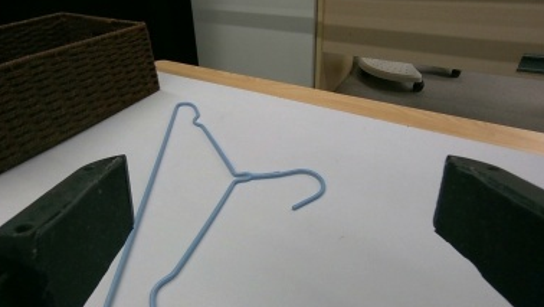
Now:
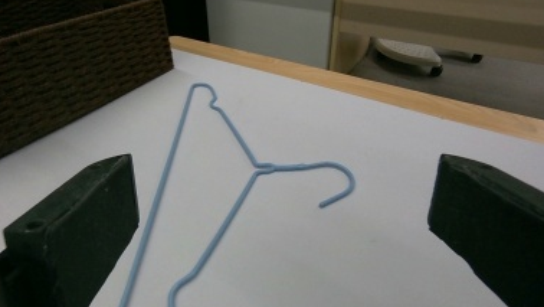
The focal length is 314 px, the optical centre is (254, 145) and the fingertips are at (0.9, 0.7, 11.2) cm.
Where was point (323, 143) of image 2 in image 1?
[297, 152]
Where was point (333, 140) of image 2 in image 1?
[307, 149]
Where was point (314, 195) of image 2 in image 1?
[287, 199]
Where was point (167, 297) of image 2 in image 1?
[149, 297]
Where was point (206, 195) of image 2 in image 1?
[187, 203]
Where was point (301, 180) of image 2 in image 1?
[276, 187]
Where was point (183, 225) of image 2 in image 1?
[165, 231]
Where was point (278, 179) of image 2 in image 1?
[254, 186]
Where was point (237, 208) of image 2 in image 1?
[216, 214]
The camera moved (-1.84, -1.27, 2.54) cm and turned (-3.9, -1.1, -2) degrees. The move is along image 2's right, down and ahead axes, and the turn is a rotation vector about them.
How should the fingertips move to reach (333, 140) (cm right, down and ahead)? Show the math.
In image 1: (307, 149)
Lens distortion: small
Corrected for the turn = (307, 149) rotated by (3.9, 1.1, 2) degrees = (313, 130)
Shift in x = 313 - 333 = -20 px
Pixels from centre = 313 - 254 = 59 px
Depth = (focal length * move right - pixels from centre * move ahead) / shift = (314 * (-1.84) - 59 * 2.54) / (-20) = (-577.76 - 149.86) / (-20) = -727.62 / (-20) = 36.4 cm
Right of the camera = (x - centre x) * depth / focal length = (333 - 254) * 36.4 / 314 = 9.2 cm
Down from the camera = (y - centre y) * depth / focal length = (140 - 145) * 36.4 / 314 = -0.6 cm
Offset = (right, down, depth) - fingertips = (9.2, -0.6, 36.4) - (0.9, 0.7, 11.2) = (8.3, -1.3, 25.2) cm
Between the fingers? no
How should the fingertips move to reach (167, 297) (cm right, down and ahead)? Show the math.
In image 1: (149, 297)
Lens distortion: small
Corrected for the turn = (149, 297) rotated by (3.9, 1.1, 2) degrees = (154, 267)
Shift in y = 267 - 297 = -30 px
Pixels from centre = 267 - 145 = 122 px
Depth = (focal length * move down - pixels from centre * move ahead) / shift = (314 * (-1.27) - 122 * 2.54) / (-30) = (-398.78 - 309.88) / (-30) = -708.66 / (-30) = 23.6 cm
Right of the camera = (x - centre x) * depth / focal length = (167 - 254) * 23.6 / 314 = -6.5 cm
Down from the camera = (y - centre y) * depth / focal length = (297 - 145) * 23.6 / 314 = 11.4 cm
Offset = (right, down, depth) - fingertips = (-6.5, 11.4, 23.6) - (0.9, 0.7, 11.2) = (-7.4, 10.7, 12.4) cm
Between the fingers? no
